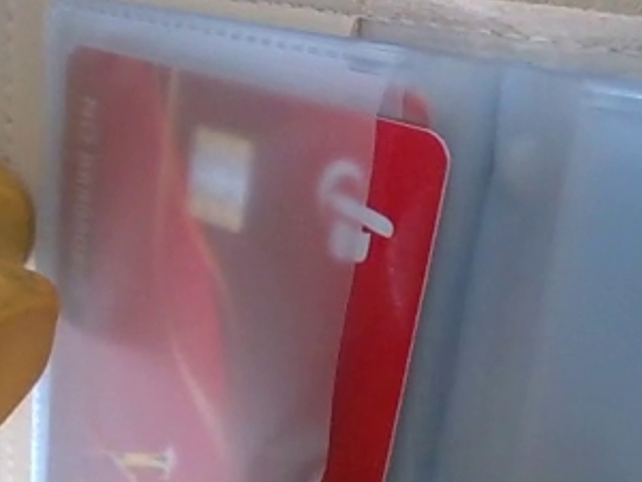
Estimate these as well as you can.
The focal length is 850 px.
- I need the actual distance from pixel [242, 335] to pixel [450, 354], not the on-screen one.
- My estimate is 1.1 inches.
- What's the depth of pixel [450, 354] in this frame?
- It's about 3.7 inches away.
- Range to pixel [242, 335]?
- I'd estimate 4.2 inches.
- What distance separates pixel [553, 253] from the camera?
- Around 3.4 inches.
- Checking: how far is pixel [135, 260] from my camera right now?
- Its depth is about 4.6 inches.
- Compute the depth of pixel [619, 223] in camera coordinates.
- Roughly 3.3 inches from the viewpoint.
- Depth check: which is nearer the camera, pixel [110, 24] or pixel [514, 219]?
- Pixel [514, 219] sits closer.
